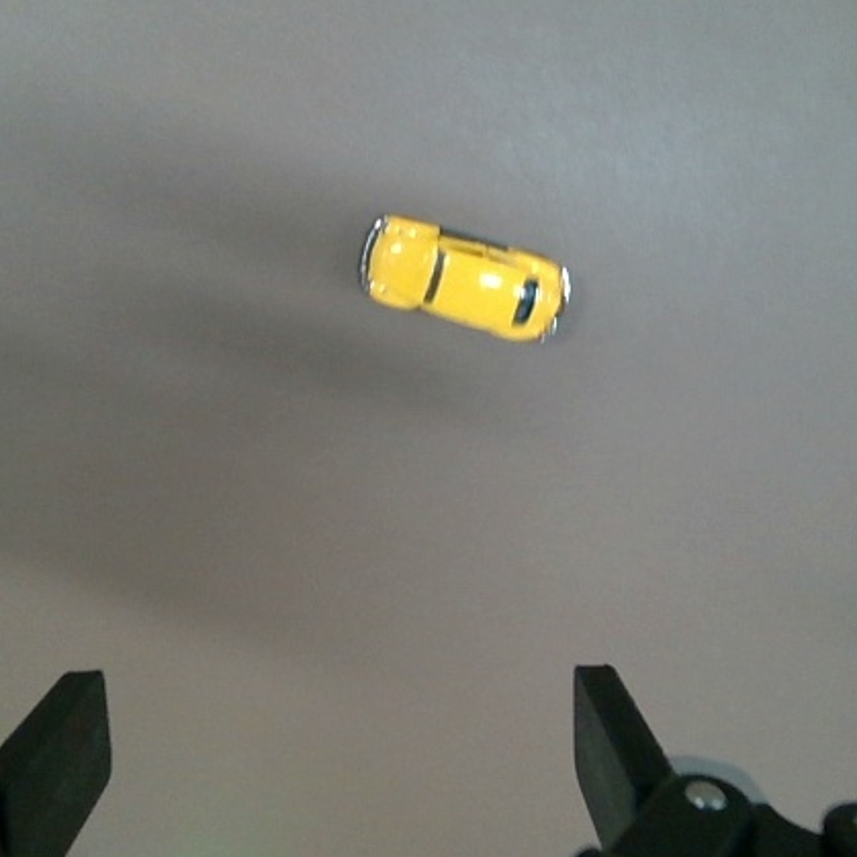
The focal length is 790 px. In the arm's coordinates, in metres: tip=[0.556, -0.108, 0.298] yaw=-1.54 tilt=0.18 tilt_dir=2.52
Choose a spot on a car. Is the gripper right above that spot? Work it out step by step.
Car: at (475, 283)
Spot straight below the gripper: (429, 358)
Offset right in the image ~ 0.026 m
Offset up in the image ~ 0.048 m
Image right, in the arm's axes = (cos(yaw), sin(yaw)) = (cos(-1.54), sin(-1.54)) = (0.031, -1.000)
Image up, in the arm's axes = (-sin(yaw), cos(yaw)) = (1.000, 0.031)
Move = offset right * image right + offset up * image up = 0.026 * (0.031, -1.000) + 0.048 * (1.000, 0.031) = (0.049, -0.025) m
New position = tip + move = (0.556, -0.108) + (0.049, -0.025) = (0.605, -0.133) m
Length of the move = sqrt(0.049**2 + (-0.025)**2) = 0.055 m
Lined up (within 0.02 m)? 0.055 >= 0.02, so no
